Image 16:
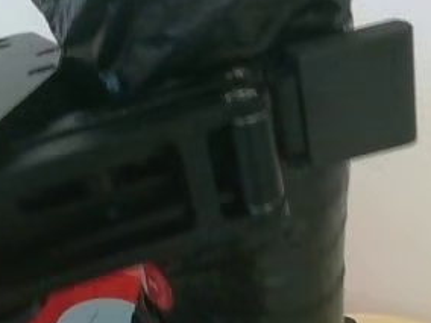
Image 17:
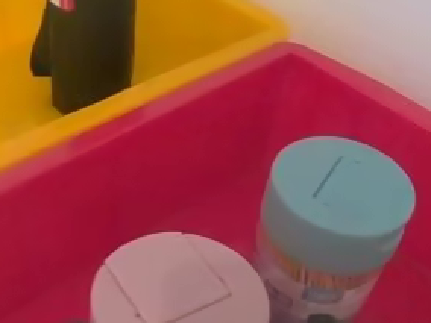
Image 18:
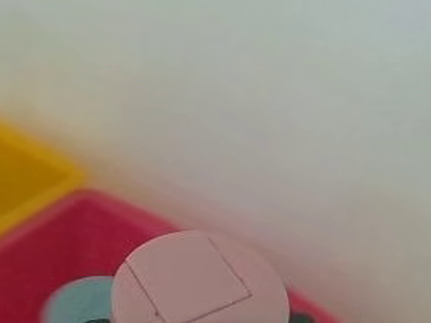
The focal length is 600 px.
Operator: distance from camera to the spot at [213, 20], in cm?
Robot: 31.3 centimeters
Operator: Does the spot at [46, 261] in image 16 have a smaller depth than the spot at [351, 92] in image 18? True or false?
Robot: true
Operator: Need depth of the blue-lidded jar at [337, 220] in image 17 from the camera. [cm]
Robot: 18.7 centimeters
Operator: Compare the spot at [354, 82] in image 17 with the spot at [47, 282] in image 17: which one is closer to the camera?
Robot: the spot at [47, 282] in image 17
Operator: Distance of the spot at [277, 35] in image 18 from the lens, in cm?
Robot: 29.6 centimeters
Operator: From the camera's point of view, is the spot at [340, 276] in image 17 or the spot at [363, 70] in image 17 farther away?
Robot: the spot at [363, 70] in image 17
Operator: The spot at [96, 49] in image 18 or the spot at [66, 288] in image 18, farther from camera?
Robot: the spot at [96, 49] in image 18
